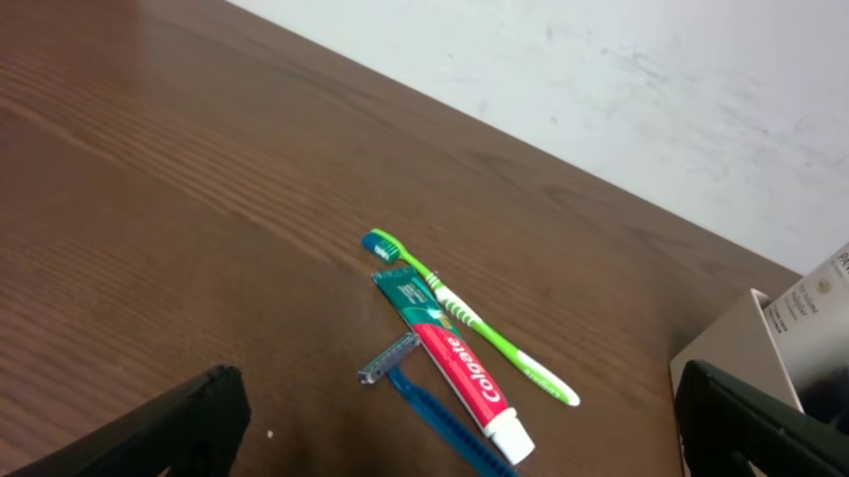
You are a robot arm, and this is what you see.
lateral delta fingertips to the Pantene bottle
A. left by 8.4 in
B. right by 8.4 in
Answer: B
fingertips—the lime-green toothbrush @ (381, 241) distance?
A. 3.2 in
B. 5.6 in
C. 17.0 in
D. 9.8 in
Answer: D
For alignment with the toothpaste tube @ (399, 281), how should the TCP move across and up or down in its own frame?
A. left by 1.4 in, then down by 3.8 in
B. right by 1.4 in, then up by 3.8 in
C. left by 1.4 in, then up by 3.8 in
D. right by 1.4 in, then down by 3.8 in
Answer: A
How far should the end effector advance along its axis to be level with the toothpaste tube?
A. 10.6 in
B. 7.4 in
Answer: B
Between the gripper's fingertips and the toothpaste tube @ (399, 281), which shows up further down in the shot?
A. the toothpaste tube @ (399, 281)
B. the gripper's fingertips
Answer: B
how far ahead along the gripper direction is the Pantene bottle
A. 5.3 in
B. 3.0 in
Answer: A
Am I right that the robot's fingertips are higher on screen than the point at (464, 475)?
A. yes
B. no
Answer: A
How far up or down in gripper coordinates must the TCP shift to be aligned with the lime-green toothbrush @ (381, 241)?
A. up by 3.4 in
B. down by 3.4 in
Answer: B
